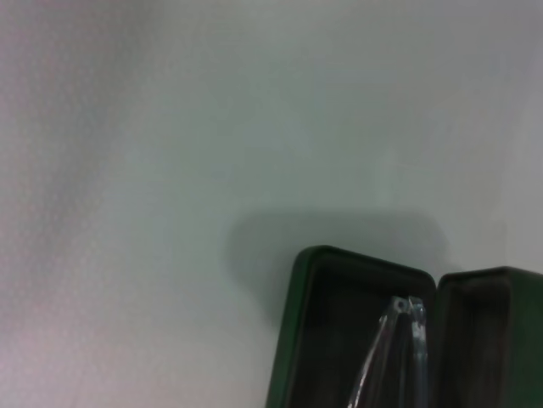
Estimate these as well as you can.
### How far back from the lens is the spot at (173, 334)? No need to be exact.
~0.21 m

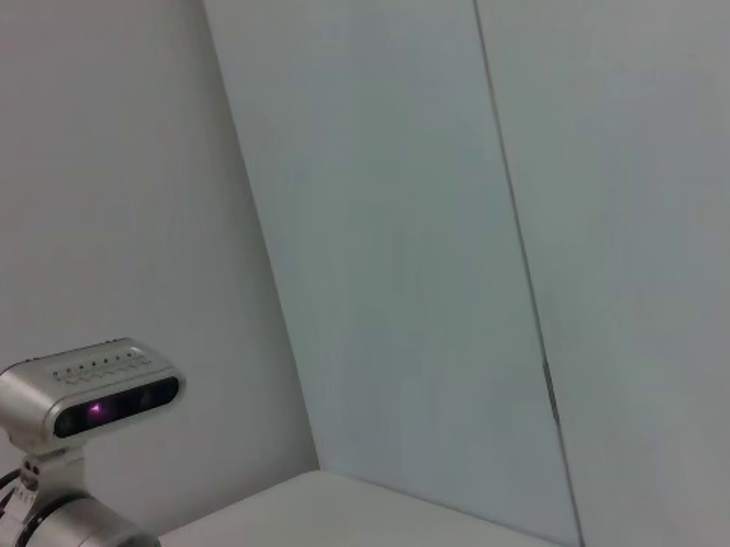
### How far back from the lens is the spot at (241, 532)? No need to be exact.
~0.90 m

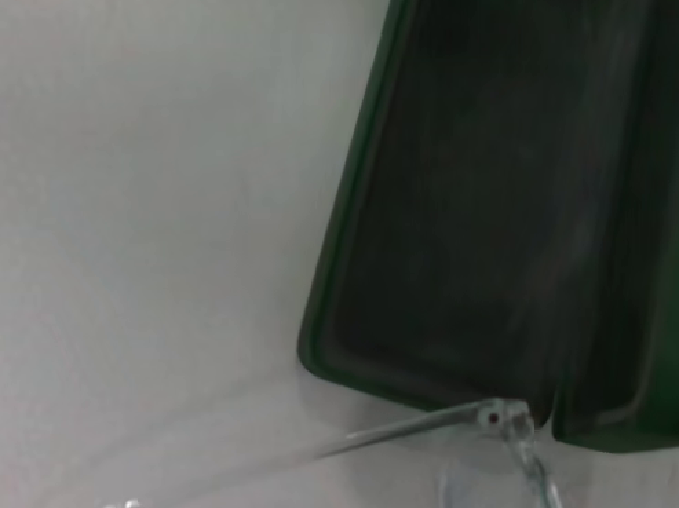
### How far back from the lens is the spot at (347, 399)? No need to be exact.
~0.23 m

